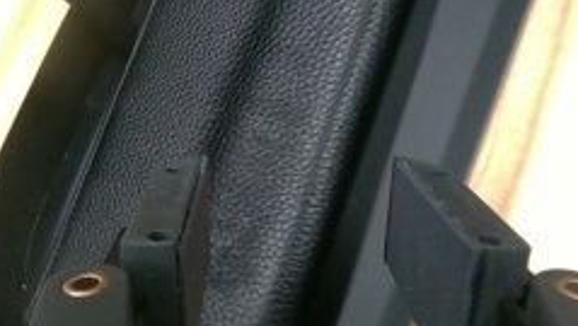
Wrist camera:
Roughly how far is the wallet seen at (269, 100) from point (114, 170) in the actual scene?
6.2 cm.
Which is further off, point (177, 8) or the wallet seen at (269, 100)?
Point (177, 8).
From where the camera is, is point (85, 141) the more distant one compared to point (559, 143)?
Yes.
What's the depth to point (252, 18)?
18.1 cm.
